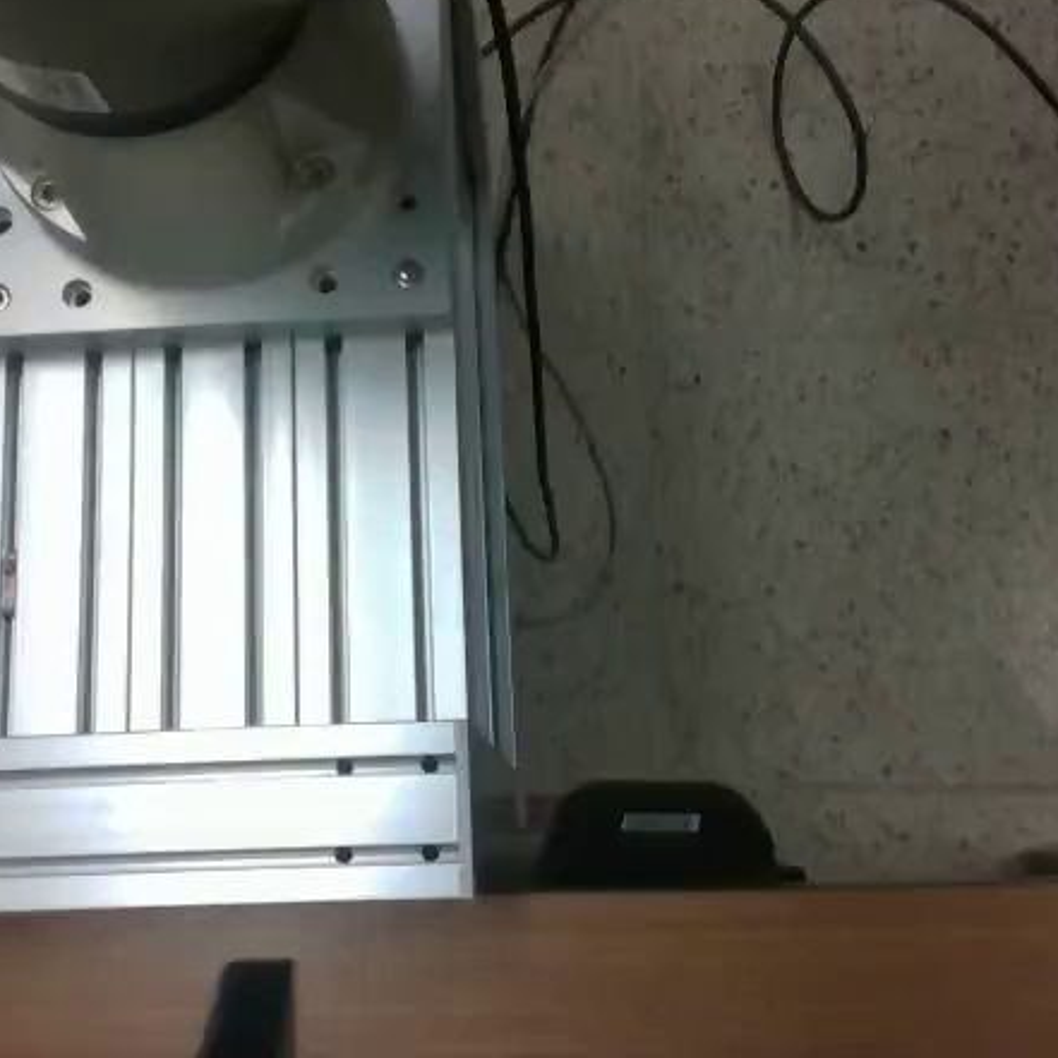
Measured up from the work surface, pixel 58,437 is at 0.0 centimetres.
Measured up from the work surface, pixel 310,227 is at 3.8 centimetres.
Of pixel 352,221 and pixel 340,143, pixel 340,143 is higher.
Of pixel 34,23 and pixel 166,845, pixel 166,845 is lower.
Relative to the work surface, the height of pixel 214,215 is 6.7 centimetres.
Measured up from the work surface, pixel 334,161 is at 5.5 centimetres.
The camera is 50.5 centimetres above the work surface.
